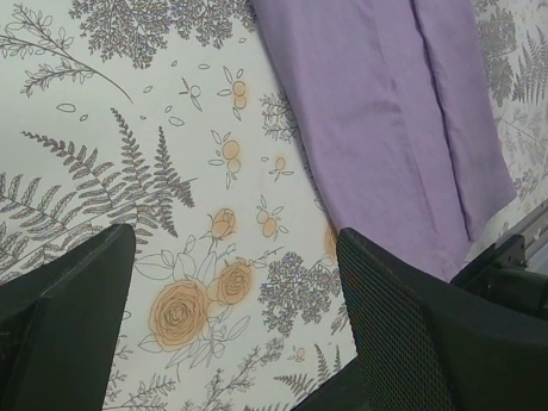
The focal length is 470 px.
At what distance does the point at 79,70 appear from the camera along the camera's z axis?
20.6cm

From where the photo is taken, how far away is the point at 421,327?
8.4 cm

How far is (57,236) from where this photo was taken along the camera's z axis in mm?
210

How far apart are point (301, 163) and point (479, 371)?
0.26m

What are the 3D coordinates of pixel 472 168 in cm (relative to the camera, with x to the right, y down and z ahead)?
(20.6, -3.9, 50.2)

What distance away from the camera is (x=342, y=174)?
0.34m

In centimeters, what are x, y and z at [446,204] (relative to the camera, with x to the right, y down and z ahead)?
(16.8, -0.2, 47.2)

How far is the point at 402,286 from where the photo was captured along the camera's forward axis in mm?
96

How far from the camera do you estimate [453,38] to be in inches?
17.35

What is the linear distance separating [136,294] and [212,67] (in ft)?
0.43

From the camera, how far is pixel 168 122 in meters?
0.24

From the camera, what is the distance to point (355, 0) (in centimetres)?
33.6

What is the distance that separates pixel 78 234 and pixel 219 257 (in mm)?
90

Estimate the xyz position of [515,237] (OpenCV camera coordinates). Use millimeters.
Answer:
(300, 39, 608)

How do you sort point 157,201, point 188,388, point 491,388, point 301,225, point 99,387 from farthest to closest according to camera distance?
point 301,225 → point 188,388 → point 157,201 → point 99,387 → point 491,388

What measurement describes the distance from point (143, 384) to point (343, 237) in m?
0.17

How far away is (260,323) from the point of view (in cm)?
31.2

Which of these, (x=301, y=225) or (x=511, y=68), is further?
(x=511, y=68)

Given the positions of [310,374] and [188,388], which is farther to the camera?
[310,374]

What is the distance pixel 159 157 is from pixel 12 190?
74 millimetres

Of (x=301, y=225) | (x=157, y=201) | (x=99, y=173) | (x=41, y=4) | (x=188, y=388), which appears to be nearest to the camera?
(x=41, y=4)

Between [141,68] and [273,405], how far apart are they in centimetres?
24.2

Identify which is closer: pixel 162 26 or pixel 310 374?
pixel 162 26
